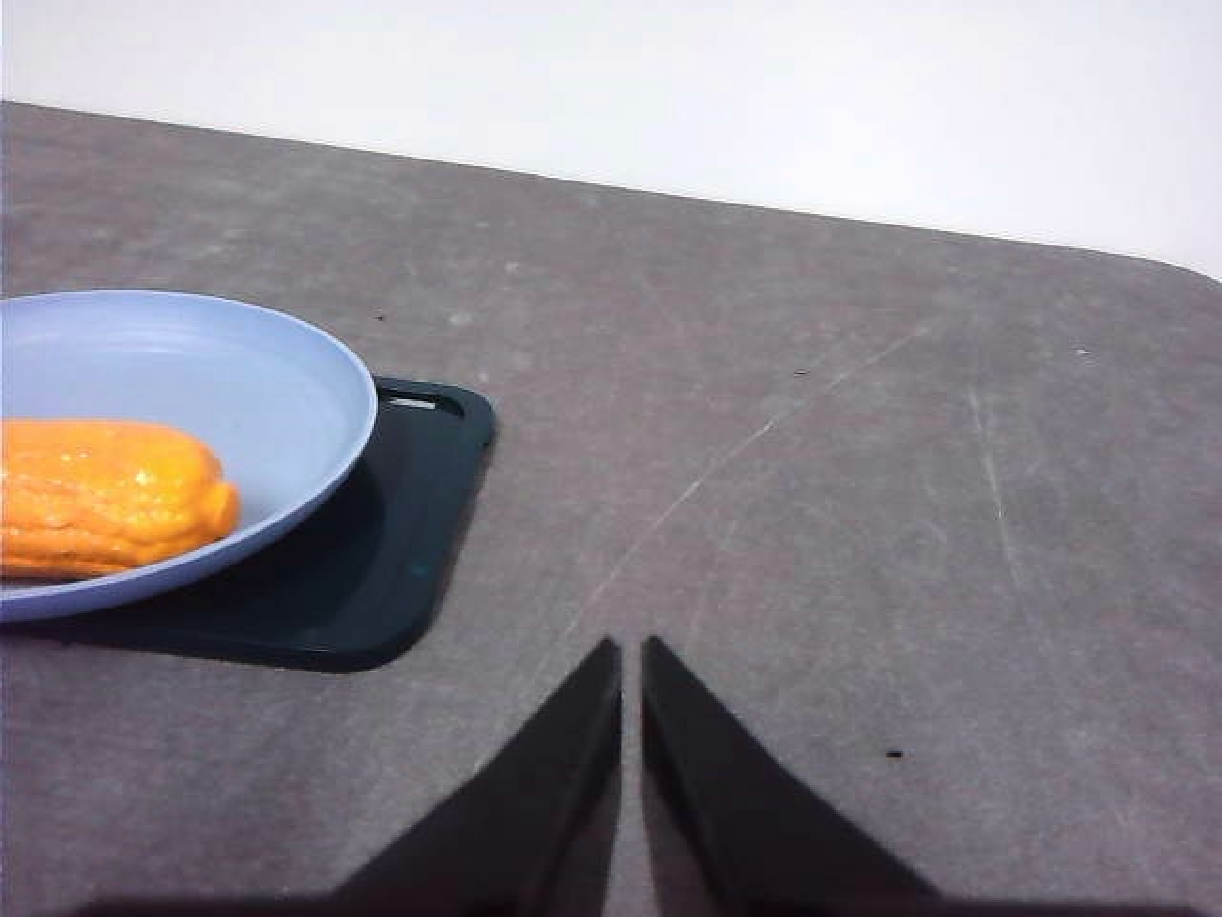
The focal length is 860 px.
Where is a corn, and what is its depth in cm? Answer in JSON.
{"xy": [105, 497], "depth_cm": 24.1}
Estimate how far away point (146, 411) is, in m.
0.349
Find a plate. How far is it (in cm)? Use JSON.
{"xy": [230, 383], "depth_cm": 36.9}
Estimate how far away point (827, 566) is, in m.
0.334
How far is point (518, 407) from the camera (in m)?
0.400
